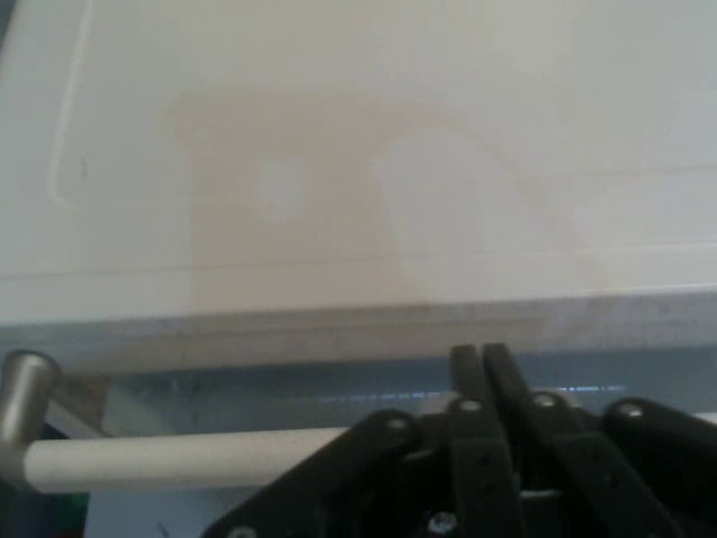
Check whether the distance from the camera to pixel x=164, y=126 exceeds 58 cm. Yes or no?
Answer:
No
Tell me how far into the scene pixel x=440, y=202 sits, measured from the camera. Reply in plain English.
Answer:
The depth is 24.7 cm.
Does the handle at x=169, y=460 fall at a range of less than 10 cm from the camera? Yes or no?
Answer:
No
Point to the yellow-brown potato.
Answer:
This photo doesn't show any yellow-brown potato.
